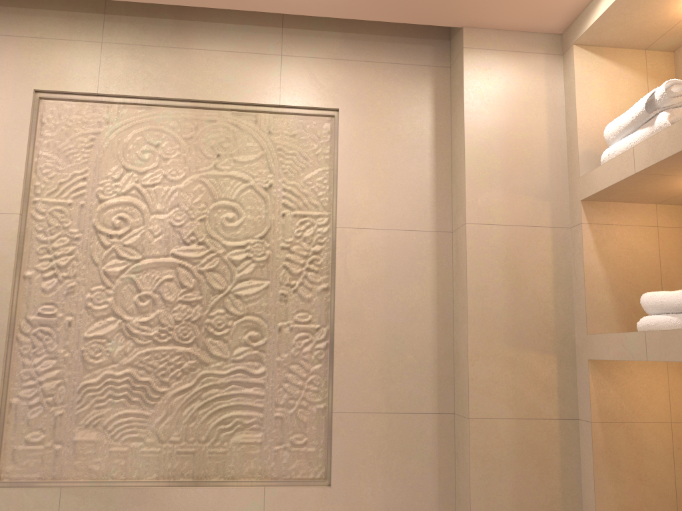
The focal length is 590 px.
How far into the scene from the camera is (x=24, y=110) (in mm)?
2044

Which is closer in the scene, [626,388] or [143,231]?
[626,388]

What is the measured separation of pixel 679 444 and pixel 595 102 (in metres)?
1.16

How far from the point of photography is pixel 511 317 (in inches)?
77.1

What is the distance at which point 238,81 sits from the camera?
2146mm

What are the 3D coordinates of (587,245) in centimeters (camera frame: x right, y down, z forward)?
(81, -3, 195)

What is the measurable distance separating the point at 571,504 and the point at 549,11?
163cm

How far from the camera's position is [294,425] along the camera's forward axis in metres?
2.00

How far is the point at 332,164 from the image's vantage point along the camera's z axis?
2160 millimetres

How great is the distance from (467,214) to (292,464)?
103cm

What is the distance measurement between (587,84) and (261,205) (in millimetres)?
1211

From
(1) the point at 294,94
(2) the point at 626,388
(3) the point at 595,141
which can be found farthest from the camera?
(1) the point at 294,94

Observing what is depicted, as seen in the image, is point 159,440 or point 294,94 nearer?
point 159,440

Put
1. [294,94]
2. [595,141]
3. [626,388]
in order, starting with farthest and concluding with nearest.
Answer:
1. [294,94]
2. [595,141]
3. [626,388]

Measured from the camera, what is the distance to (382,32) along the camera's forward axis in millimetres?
2239

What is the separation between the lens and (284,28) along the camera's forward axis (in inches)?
86.5

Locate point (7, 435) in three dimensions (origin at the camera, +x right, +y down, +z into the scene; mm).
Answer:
(-1071, 579, 1897)

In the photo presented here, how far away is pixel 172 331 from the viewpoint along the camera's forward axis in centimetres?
201

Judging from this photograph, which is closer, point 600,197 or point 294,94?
point 600,197

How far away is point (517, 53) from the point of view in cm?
212

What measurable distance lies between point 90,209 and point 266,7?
920 millimetres

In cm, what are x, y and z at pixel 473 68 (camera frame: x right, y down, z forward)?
(47, -66, 209)

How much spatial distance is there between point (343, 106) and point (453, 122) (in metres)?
0.41
